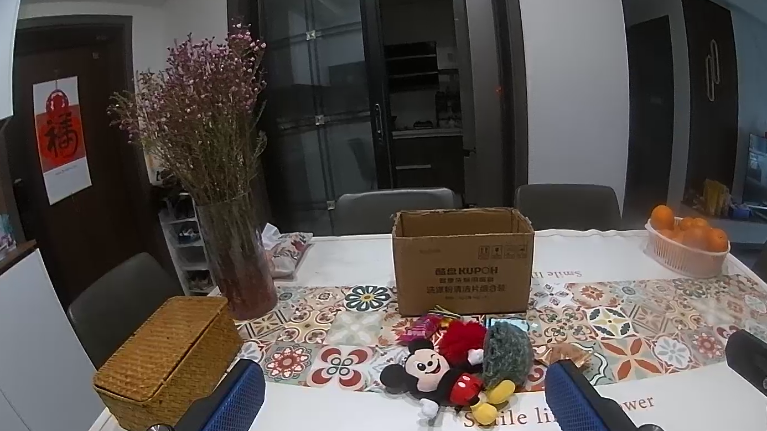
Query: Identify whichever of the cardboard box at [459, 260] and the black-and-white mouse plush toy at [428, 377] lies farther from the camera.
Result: The cardboard box
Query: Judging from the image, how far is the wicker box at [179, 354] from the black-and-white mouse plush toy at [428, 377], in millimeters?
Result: 346 millimeters
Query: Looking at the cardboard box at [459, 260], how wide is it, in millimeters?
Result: 227 millimeters
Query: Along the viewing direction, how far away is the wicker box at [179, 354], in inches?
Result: 15.4 inches
